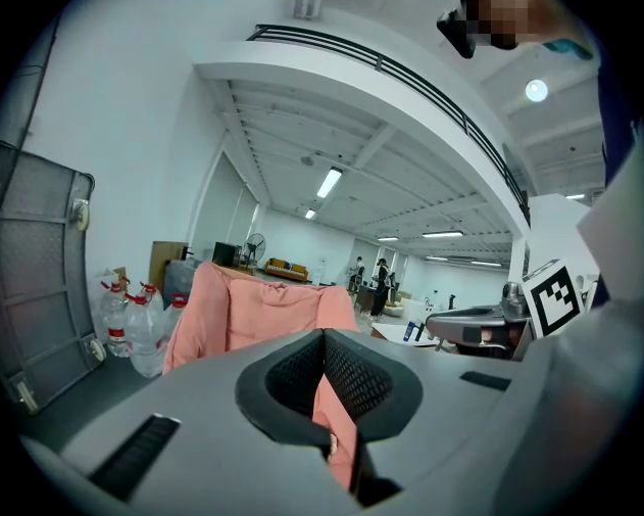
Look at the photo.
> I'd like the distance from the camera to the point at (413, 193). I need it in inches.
101.3 in
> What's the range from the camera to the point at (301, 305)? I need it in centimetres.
61.4 cm
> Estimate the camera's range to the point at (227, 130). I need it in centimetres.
159.6 cm
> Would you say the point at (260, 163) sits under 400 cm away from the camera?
Yes
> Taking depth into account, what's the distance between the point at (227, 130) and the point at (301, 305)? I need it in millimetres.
2574 mm
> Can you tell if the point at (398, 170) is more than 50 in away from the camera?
Yes
